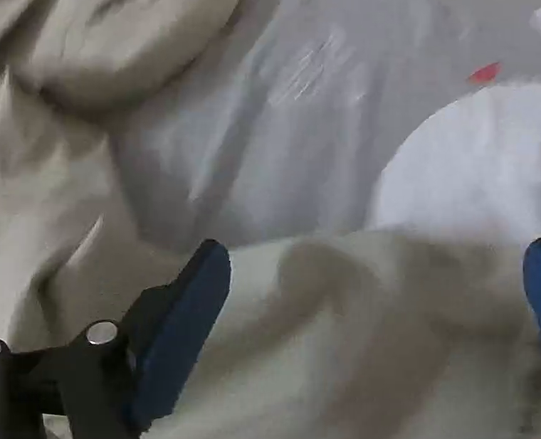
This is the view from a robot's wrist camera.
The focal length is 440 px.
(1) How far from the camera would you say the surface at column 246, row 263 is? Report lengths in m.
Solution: 0.183
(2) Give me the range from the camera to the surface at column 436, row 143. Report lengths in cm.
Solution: 21.0
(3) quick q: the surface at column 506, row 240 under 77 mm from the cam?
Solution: No.
